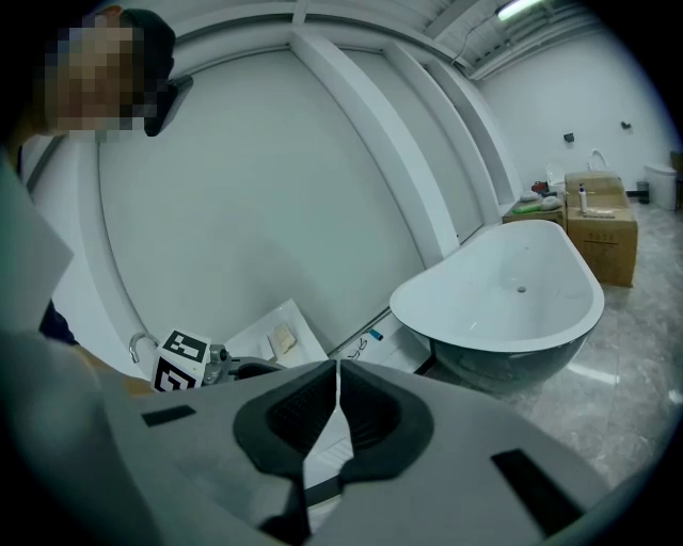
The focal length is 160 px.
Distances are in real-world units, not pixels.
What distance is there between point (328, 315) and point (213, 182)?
0.822 m

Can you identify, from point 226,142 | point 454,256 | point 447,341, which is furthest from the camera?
point 454,256

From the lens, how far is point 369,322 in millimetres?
857

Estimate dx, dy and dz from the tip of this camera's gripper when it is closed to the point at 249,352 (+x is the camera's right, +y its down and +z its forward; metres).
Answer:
(-0.311, 0.213, 0.367)

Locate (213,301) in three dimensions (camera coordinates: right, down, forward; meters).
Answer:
(-0.556, 0.115, 0.585)

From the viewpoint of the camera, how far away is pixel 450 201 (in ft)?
3.387

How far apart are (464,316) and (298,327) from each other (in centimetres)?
92.1

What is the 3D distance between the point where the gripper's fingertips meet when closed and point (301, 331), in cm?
32.6

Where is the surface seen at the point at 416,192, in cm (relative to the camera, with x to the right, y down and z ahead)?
(39.0, -43.3, 74.7)

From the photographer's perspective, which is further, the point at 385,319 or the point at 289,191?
the point at 385,319

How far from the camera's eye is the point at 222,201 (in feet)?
1.872

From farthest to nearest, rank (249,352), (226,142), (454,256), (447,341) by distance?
(454,256), (226,142), (249,352), (447,341)

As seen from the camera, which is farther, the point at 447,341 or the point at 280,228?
the point at 280,228

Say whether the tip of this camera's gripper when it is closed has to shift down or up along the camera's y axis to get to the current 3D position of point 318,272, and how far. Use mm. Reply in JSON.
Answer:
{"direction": "up", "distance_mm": 64}

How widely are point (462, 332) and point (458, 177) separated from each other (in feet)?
4.052

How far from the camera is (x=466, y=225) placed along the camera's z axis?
111.9 centimetres

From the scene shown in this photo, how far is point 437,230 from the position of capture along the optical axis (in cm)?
79.8

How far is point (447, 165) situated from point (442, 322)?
3.991 ft

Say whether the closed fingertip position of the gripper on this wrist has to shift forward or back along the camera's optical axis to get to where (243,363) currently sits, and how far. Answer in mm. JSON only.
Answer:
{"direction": "forward", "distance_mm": 114}

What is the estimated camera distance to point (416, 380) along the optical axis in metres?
0.066

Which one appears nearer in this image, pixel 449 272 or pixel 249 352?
pixel 249 352

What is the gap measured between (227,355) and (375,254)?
2.553 feet

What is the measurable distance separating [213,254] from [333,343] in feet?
2.305

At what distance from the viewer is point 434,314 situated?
70.8cm

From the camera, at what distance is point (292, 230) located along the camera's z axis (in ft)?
2.277

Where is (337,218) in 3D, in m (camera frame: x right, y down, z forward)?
(-0.023, -0.281, 0.769)

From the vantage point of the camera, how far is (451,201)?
103.8cm
